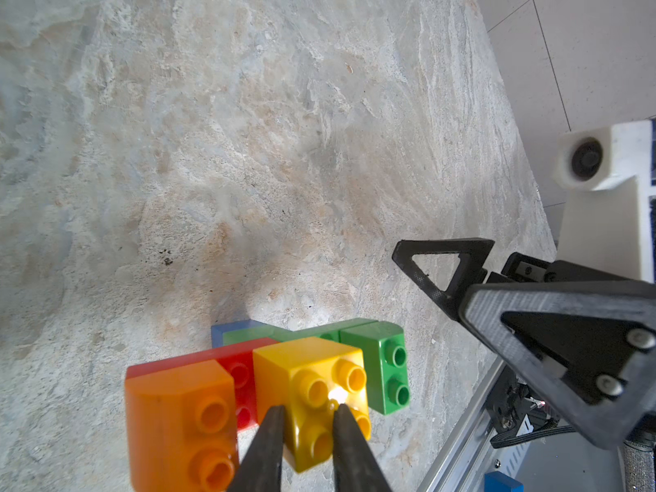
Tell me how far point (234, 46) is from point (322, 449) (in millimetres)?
273

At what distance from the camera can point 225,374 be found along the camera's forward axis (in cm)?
7.9

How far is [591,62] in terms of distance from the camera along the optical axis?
1.568 ft

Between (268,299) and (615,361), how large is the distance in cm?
19.8

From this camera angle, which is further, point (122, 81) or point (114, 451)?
point (122, 81)

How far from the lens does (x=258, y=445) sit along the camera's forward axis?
0.069 meters

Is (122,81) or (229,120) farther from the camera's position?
(229,120)

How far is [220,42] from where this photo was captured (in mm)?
225

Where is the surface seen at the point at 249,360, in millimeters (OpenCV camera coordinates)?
(-31, 42, 103)

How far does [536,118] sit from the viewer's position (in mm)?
546

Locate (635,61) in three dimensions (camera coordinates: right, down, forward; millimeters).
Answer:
(449, -253, 452)

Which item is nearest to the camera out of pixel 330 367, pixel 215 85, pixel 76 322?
pixel 330 367

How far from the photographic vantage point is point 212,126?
0.699ft

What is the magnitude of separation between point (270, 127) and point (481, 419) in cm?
41.8

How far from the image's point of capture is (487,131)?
46.4 cm

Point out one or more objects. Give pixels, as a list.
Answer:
- red bar (240,374)

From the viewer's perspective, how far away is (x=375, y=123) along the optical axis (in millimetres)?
320

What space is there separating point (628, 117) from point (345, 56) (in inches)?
19.07
